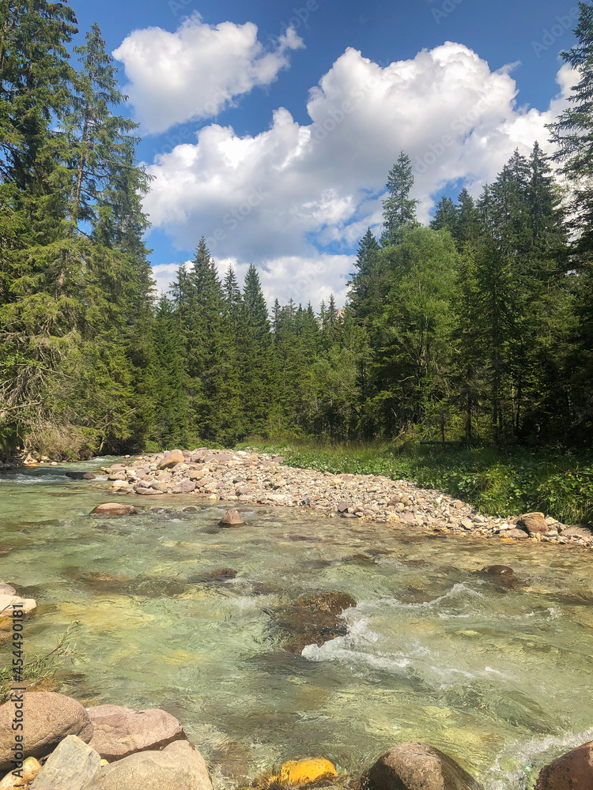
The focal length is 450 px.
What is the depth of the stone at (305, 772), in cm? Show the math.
Opposite edges: (280, 774), (335, 768)
Physical size ≈ 32.7 cm
Size in the image = √((335 - 280)² + (774 - 768)²) = 55 px
Distance = focal length × physical size / size in the image = 450 × 32.7 / 55 = 267.5 cm
